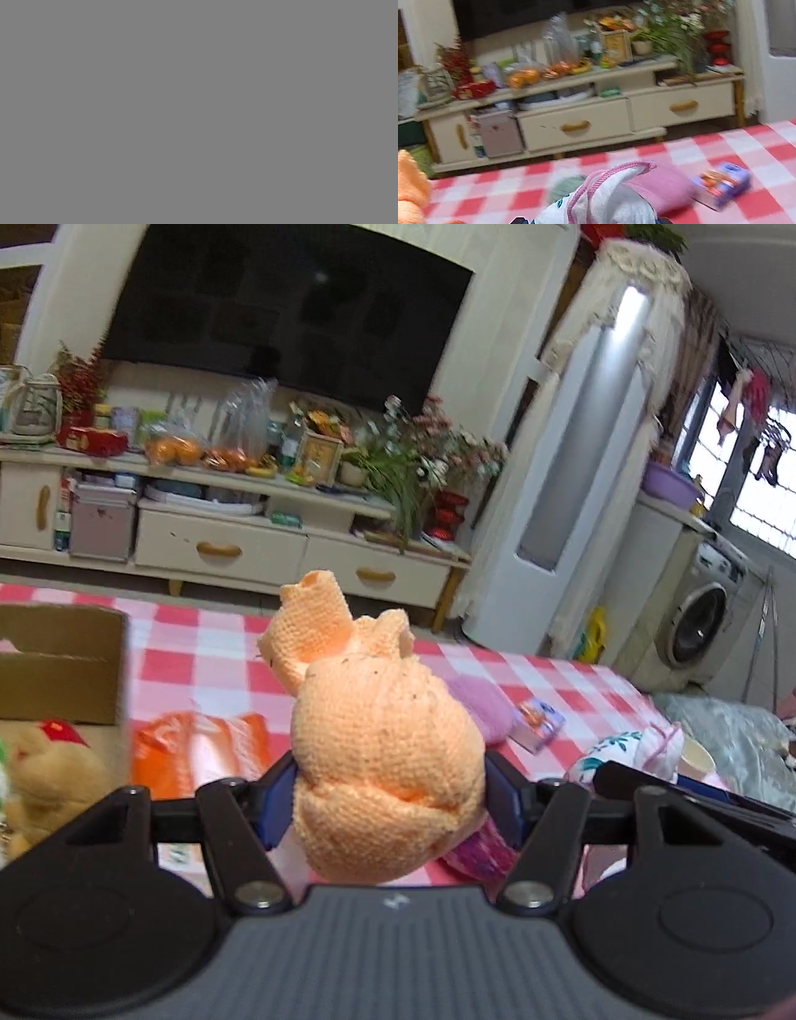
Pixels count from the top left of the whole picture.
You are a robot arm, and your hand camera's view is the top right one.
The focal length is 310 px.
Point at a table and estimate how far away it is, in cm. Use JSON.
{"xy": [784, 205], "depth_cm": 30.9}
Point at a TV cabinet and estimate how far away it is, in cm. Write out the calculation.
Location: (588, 111)
Edge pixels: (575, 75), (587, 148)
Size in the image = sqrt((587 - 575)**2 + (148 - 75)**2) = 74 px
Real size ~ 34.1 cm
Distance = focal length * real size / size in the image = 310 * 34.1 / 74 = 142.9 cm
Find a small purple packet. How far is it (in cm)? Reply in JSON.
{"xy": [722, 186], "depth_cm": 34.1}
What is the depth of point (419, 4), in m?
1.472
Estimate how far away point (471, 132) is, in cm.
147.8
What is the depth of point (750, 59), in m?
1.271
